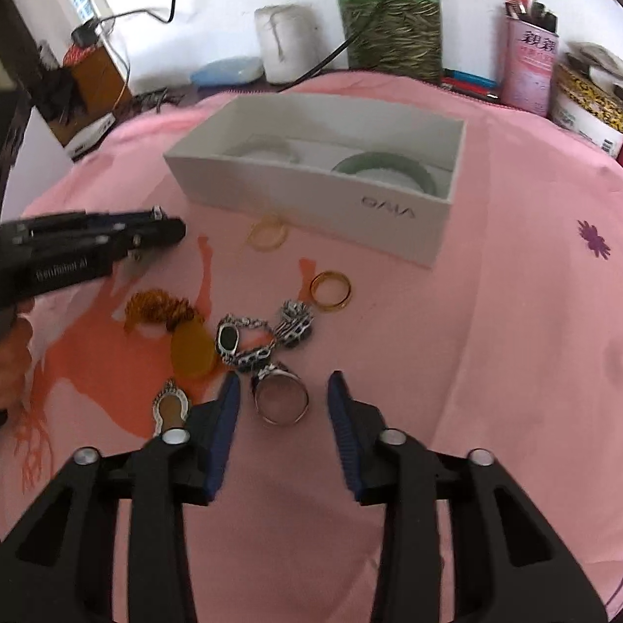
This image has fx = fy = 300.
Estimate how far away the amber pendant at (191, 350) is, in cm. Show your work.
True size ≈ 3.2 cm
Opposite edges: (183, 321), (201, 381)
Apparent size = √((201 - 183)² + (381 - 321)²) = 63 px
Depth = focal length · true size / apparent size = 300 · 3.2 / 63 = 15.2 cm
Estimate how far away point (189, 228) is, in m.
0.20
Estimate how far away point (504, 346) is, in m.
0.12
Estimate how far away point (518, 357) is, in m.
0.11
